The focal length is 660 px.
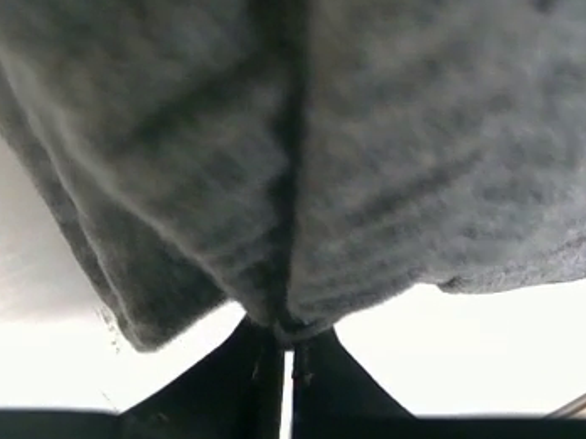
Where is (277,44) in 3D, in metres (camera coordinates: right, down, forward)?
(-0.002, -0.021, 0.078)

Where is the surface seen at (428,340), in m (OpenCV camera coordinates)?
(0.047, 0.042, 0.227)

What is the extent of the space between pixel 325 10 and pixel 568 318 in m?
0.242

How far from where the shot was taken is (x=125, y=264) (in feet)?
0.343

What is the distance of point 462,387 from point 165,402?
0.749 ft

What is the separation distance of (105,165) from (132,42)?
0.056 ft

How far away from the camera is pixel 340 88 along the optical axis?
0.261 ft

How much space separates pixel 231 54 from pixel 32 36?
0.022 meters

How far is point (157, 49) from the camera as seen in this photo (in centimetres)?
7.6

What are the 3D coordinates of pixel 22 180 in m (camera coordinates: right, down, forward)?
(-0.044, -0.006, 0.109)

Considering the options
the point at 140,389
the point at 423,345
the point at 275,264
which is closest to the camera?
the point at 275,264

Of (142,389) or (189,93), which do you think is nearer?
(189,93)

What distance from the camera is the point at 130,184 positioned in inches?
3.37

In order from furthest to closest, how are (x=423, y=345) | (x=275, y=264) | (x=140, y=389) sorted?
1. (x=423, y=345)
2. (x=140, y=389)
3. (x=275, y=264)

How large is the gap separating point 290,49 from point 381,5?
0.040 ft

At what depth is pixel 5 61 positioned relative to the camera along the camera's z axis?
3.04 inches

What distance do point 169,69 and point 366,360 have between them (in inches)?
6.28

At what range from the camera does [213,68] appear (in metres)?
0.079

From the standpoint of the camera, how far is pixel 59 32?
7.3 centimetres

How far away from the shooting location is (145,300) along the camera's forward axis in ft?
0.363

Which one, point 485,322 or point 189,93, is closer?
point 189,93

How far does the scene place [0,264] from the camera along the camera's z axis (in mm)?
121

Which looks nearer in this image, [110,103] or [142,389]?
[110,103]
